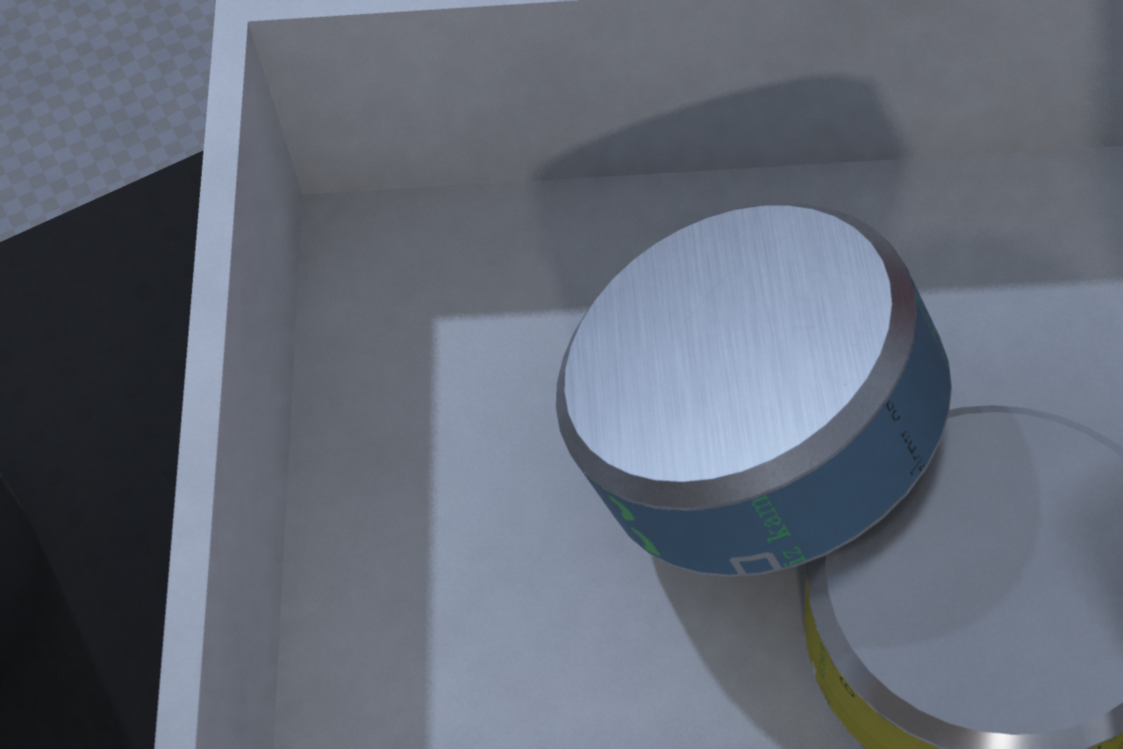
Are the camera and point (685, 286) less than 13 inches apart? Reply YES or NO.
NO
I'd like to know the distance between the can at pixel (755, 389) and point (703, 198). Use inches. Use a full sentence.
The segment joining the can at pixel (755, 389) and point (703, 198) has a length of 5 inches.
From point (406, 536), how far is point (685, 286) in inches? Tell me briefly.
Straight-line distance, point (406, 536) to point (685, 286): 4 inches.
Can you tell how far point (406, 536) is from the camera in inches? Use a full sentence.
Looking through the camera, point (406, 536) is about 21 inches away.
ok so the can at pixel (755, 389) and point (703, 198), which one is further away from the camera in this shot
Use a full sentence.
Out of the can at pixel (755, 389) and point (703, 198), the one further from the camera is point (703, 198).
